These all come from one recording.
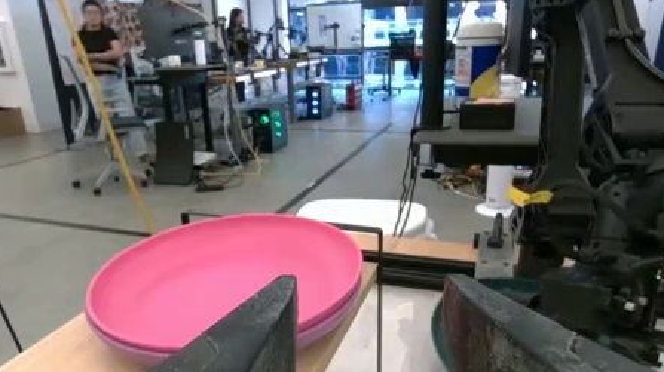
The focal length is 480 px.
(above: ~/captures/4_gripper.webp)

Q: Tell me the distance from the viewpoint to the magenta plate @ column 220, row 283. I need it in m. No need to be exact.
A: 0.38
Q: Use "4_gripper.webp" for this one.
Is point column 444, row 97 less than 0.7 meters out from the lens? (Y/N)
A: N
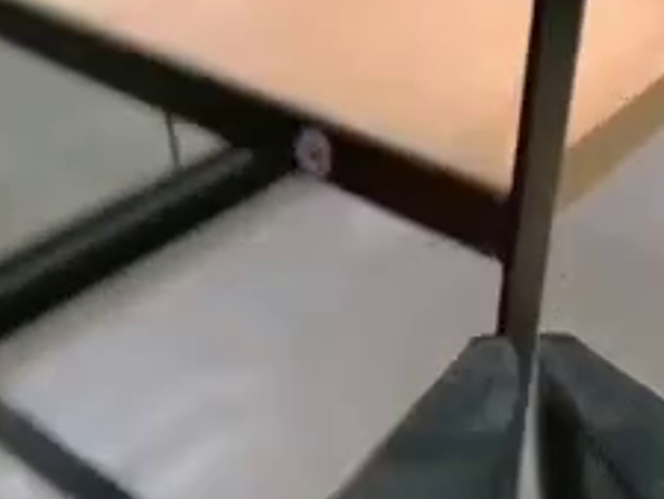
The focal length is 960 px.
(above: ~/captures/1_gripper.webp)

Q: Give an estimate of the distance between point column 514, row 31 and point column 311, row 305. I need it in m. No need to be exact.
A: 0.18
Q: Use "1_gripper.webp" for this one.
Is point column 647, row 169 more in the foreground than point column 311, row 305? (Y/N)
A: N
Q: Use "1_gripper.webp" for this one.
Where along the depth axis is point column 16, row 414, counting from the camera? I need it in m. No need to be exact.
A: 0.31
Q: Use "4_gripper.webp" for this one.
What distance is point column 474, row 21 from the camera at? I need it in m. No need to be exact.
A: 1.13
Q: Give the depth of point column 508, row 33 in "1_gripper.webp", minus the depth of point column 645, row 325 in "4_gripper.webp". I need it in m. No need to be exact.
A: -0.18
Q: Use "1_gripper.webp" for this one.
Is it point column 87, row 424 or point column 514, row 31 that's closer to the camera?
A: point column 514, row 31
